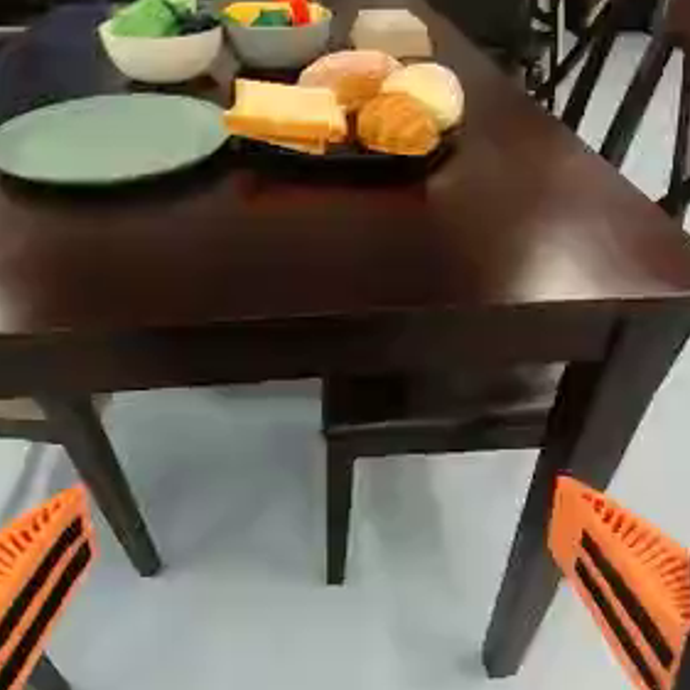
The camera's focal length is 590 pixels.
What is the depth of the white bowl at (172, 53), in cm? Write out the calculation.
Physical span: about 14.5 cm
Edge pixels: (106, 52), (216, 54)
Span in pixels = sqrt((216 - 106)^2 + (54 - 52)^2) = 110 px
Depth = focal length * physical span / span in pixels = 590 * 14.5 / 110 = 77.8 cm
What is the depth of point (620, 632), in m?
0.144
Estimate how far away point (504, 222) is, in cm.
50.0
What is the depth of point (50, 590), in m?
0.154
